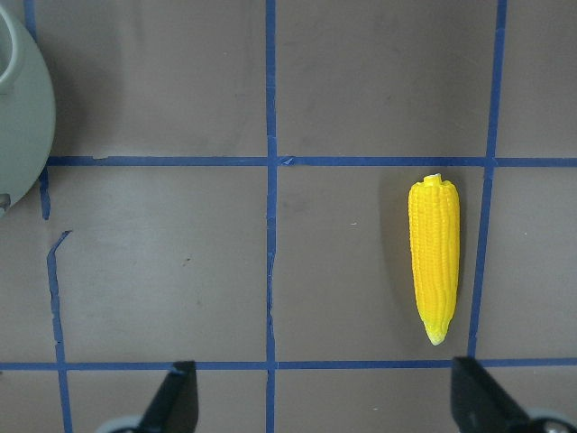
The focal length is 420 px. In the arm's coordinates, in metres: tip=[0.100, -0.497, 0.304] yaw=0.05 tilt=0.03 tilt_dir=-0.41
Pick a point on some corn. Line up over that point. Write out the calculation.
Corn: pixel (434, 198)
Where the gripper would land: (295, 238)
Gap right in the image ≈ 0.136 m
Gap up in the image ≈ 0.043 m
Image right, in the arm's axes = (cos(yaw), sin(yaw)) = (cos(0.05), sin(0.05)) = (0.999, 0.050)
Image up, in the arm's axes = (-sin(yaw), cos(yaw)) = (-0.050, 0.999)
Move = gap right × image right + gap up × image up = 0.136 × (0.999, 0.050) + 0.043 × (-0.050, 0.999) = (0.134, 0.050) m
New position = tip + move = (0.100, -0.497) + (0.134, 0.050) = (0.234, -0.447) m
Length of the move = √(0.134² + 0.050²) = 0.143 m
Lined up to begin with (within 0.02 m)? 0.143 ≥ 0.02, so no
